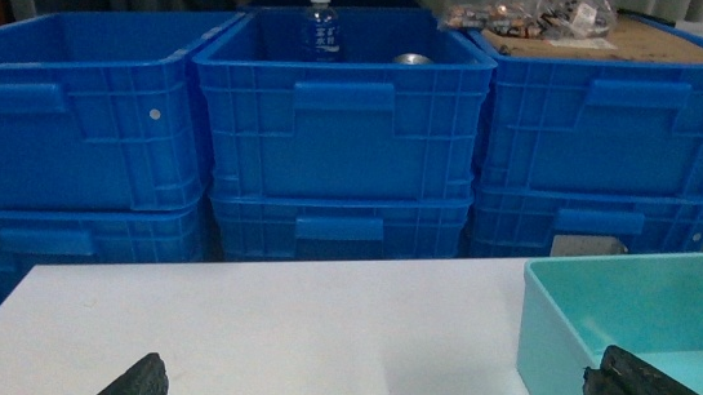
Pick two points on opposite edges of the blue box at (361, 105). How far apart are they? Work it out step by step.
Real size ≈ 28.9 cm
Edge pixels: (209, 105), (480, 105)
Apparent size = 480 - 209 = 271 px
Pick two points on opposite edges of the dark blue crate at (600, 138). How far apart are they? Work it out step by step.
Real size ≈ 15.7 cm
Edge pixels: (597, 192), (605, 61)
Apparent size = √((605 - 597)² + (192 - 61)²) = 131 px
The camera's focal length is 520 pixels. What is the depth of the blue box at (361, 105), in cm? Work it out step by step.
Depth = focal length × real size / apparent size = 520 × 28.9 / 271 = 55.5 cm
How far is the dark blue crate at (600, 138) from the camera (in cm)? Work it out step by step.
Depth = focal length × real size / apparent size = 520 × 15.7 / 131 = 62.3 cm
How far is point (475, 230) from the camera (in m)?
0.68
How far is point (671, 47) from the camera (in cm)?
70.4
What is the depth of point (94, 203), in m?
0.57
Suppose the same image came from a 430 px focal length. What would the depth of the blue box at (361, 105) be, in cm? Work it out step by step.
Depth = focal length × real size / apparent size = 430 × 28.9 / 271 = 45.9 cm
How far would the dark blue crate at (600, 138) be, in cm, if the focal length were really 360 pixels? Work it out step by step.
Depth = focal length × real size / apparent size = 360 × 15.7 / 131 = 43.1 cm
